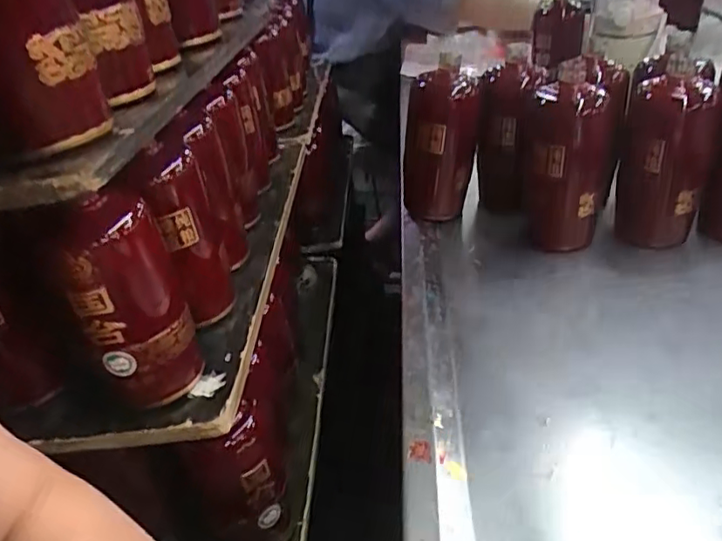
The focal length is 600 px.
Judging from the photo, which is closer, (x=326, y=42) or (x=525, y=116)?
(x=525, y=116)

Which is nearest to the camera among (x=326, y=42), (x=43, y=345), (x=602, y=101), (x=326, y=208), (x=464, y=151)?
(x=43, y=345)

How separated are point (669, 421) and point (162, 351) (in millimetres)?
385

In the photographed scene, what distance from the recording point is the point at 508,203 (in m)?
0.760

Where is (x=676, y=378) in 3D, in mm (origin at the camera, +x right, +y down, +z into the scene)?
(257, 88, 489)

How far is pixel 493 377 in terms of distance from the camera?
50.6 cm

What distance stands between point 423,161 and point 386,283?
38.74 inches

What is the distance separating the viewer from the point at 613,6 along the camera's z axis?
3.388ft

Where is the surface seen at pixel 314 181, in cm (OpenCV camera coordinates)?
(-10.3, -19.5, 132.1)

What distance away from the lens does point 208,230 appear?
0.556 meters

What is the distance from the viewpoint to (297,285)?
37.14 inches

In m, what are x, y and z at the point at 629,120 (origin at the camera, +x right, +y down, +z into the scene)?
(0.282, -0.157, 0.629)

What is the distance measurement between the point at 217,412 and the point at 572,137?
462 mm

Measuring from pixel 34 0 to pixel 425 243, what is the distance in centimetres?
45.9

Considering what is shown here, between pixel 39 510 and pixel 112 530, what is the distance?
0.040 meters

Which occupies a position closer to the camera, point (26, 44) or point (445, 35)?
point (26, 44)

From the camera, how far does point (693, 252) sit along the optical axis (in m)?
0.643

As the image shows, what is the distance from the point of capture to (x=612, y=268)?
625 millimetres

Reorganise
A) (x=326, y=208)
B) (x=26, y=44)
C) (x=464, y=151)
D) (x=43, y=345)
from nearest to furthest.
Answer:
(x=26, y=44) < (x=43, y=345) < (x=464, y=151) < (x=326, y=208)

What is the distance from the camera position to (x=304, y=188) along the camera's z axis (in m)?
1.333

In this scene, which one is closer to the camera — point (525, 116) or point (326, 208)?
point (525, 116)

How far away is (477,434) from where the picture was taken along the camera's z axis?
458mm

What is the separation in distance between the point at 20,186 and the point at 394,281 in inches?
58.44
